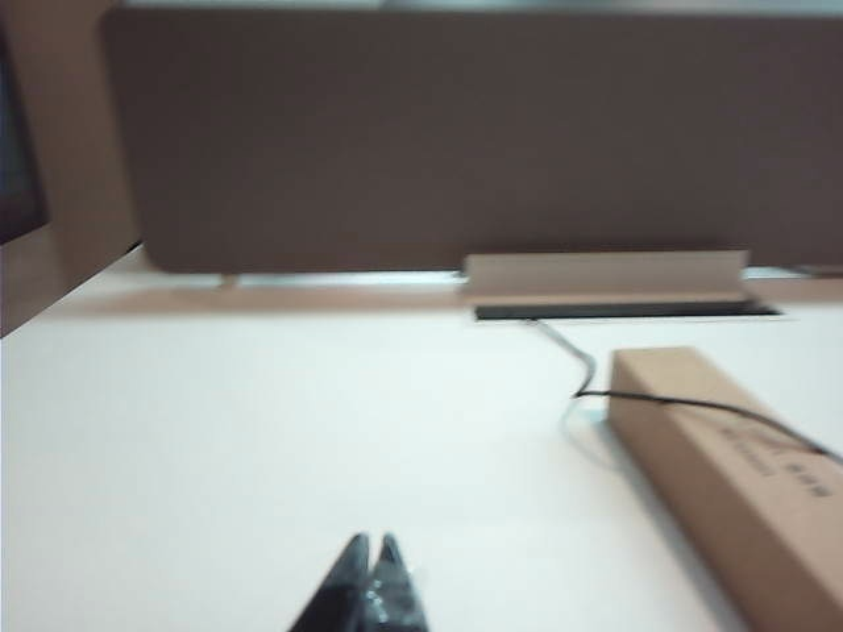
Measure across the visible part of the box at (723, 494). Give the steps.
Real size ~ 8.6 cm
Opposite edges: (679, 525), (800, 442)
Size in pixels = sqrt((800 - 679)**2 + (525 - 442)**2) = 147 px
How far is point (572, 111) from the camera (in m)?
0.736
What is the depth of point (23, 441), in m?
0.469
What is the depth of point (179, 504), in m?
0.398
